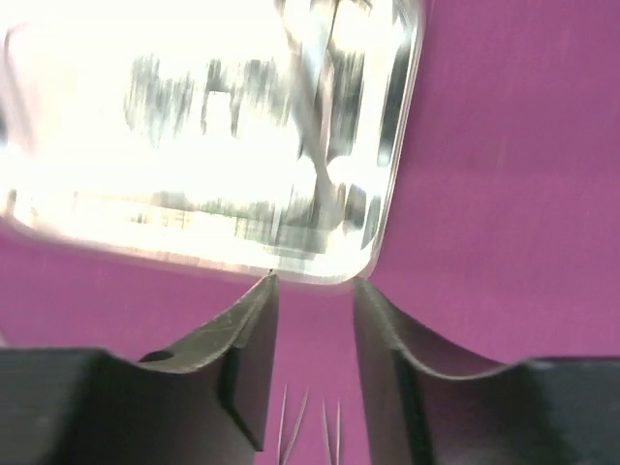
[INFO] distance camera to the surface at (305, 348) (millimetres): 264
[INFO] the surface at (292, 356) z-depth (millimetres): 270
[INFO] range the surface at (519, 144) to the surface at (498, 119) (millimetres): 17
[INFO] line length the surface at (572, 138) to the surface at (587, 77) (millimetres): 26
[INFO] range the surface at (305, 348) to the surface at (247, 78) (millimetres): 175
